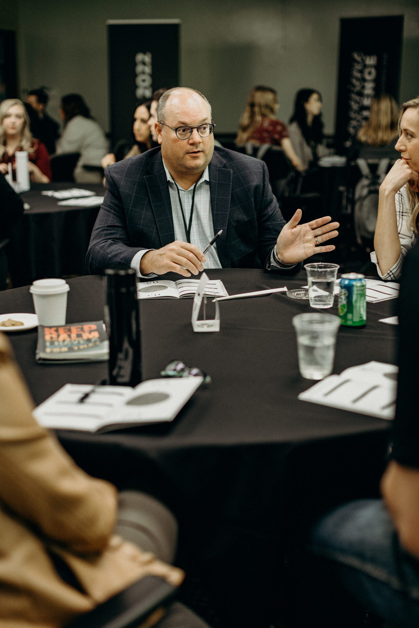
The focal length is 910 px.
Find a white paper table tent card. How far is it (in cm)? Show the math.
Pixel: (198, 306)
Edges: (202, 273), (206, 331)
Span in the image = √((206 − 202)² + (331 − 273)²) = 58 px
True span ≈ 12.6 cm
Distance = focal length × true span ÷ span in the image = 910 × 12.6 ÷ 58 = 197.7 cm
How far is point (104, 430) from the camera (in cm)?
150.7
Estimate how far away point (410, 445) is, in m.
1.291
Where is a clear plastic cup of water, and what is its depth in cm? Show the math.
Pixel: (316, 343)
Edges: (315, 378), (317, 312)
Span in the image = √((317 − 315)² + (378 − 312)²) = 66 px
True span ≈ 12.4 cm
Distance = focal length × true span ÷ span in the image = 910 × 12.4 ÷ 66 = 171.0 cm
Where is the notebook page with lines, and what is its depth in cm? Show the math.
Pixel: (358, 390)
Edges: (298, 395), (396, 387)
Span in the image = √((396 − 298)² + (395 − 387)²) = 98 px
True span ≈ 17.7 cm
Distance = focal length × true span ÷ span in the image = 910 × 17.7 ÷ 98 = 164.4 cm
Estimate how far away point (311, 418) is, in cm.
154.1
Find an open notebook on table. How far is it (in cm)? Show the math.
Pixel: (116, 404)
Edges: (34, 416), (194, 392)
Span in the image = √((194 − 34)² + (416 − 392)²) = 162 px
True span ≈ 27.8 cm
Distance = focal length × true span ÷ span in the image = 910 × 27.8 ÷ 162 = 156.2 cm
